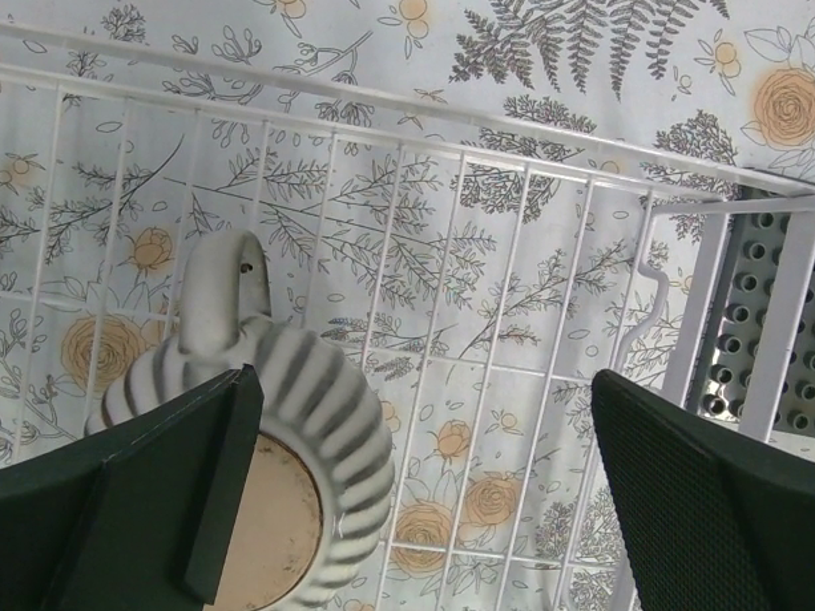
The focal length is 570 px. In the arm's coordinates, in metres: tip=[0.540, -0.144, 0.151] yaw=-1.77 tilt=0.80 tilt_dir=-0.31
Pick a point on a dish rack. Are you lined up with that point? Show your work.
Dish rack: pixel (148, 110)
Going straight down, the gripper lands at: (397, 319)
Error right in the picture: about -0.115 m
Error up in the picture: about 0.098 m
Picture right, in the arm's axes = (cos(yaw), sin(yaw)) = (cos(-1.77), sin(-1.77)) = (-0.198, -0.980)
Picture up, in the arm's axes = (-sin(yaw), cos(yaw)) = (0.980, -0.198)
Move = error right * picture right + error up * picture up = -0.115 * (-0.198, -0.980) + 0.098 * (0.980, -0.198) = (0.119, 0.093) m
Target = tip + move = (0.540, -0.144) + (0.119, 0.093) = (0.659, -0.051) m
Distance to move = sqrt(0.119^2 + 0.093^2) = 0.151 m
Lined up (within 0.02 m)? 0.151 >= 0.02, so no
